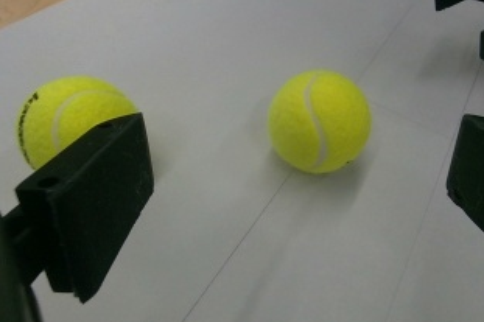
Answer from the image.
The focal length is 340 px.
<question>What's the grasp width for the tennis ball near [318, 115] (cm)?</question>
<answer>My estimate is 6.3 cm.</answer>
